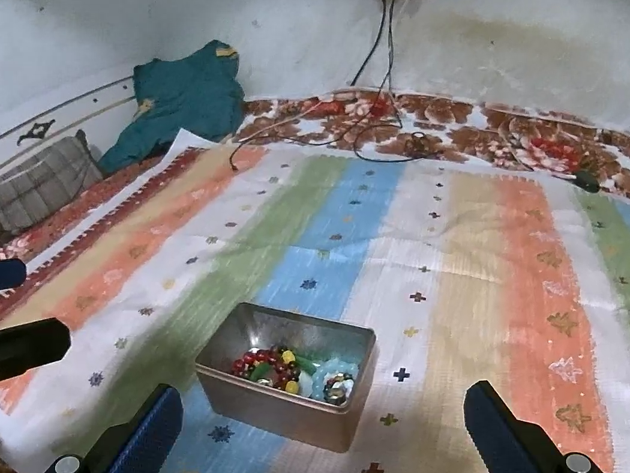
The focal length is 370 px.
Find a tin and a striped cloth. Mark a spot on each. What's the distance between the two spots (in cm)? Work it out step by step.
Tin: at (285, 418), depth: about 29.2 cm
Striped cloth: at (510, 289), depth: about 44.6 cm
Offset in the image plane: about 29.5 cm
Depth offset = 44.6 - 29.2 = 15.4 cm
Total distance = sqrt(offset in the image plane^2 + depth offset^2) = sqrt(29.5^2 + 15.4^2) = 33.3 cm
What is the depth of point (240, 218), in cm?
62.8
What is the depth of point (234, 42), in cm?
105.9
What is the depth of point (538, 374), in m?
0.345
